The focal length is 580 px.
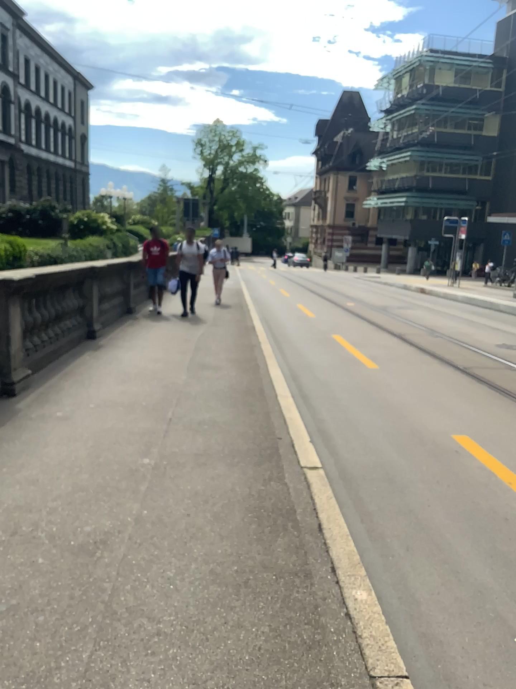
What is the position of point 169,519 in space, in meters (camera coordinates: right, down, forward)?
(-0.49, 1.01, 3.21)

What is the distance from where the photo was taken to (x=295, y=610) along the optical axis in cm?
246

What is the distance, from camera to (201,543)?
297 centimetres

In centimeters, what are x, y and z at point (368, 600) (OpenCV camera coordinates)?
(50, 117, 259)

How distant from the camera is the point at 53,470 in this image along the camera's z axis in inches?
148

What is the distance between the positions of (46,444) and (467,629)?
304 cm

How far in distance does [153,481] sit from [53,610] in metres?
1.38

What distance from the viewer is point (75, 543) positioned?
9.46 ft

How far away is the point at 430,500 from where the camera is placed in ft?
12.8

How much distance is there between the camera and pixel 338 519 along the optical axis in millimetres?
3387

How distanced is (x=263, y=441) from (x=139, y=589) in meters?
2.25

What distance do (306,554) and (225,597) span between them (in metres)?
0.58

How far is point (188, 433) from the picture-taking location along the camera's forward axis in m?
4.73

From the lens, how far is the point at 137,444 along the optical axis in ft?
14.4

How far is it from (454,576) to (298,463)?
1446 mm

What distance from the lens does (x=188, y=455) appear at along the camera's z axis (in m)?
4.25

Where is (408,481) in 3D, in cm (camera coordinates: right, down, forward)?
(111, 106, 426)
